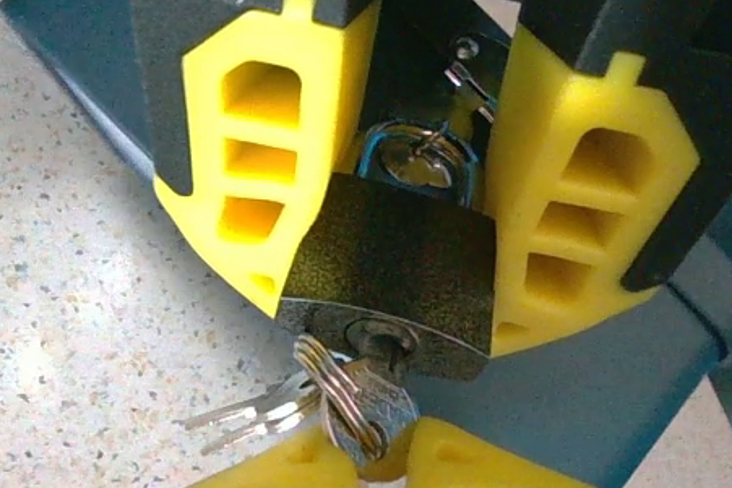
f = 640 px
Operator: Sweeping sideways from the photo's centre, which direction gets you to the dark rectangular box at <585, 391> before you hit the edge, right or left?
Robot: Right
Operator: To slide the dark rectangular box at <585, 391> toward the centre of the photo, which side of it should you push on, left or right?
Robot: Right
